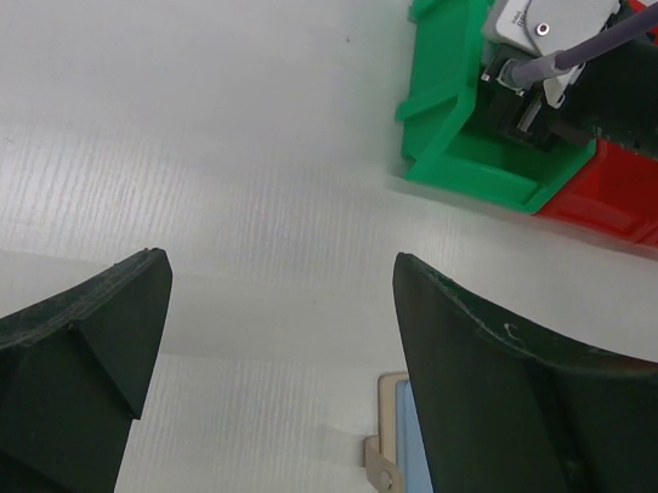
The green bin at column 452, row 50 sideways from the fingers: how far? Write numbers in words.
Eleven centimetres right.
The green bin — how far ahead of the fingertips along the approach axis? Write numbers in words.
Twenty centimetres.
